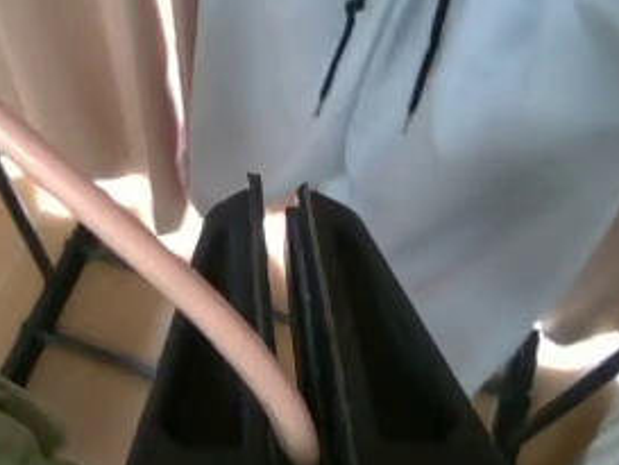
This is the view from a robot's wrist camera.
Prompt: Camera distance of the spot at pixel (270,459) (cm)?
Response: ~8.6 centimeters

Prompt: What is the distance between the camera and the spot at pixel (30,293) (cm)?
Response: ~123.8 centimeters

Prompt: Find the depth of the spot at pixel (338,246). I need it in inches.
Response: ~5.0 inches

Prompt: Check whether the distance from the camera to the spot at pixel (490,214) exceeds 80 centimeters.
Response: No

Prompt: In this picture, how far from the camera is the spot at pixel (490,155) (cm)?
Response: ~37.3 centimeters

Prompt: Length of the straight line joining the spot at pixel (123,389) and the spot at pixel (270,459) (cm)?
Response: ~114.5 centimeters

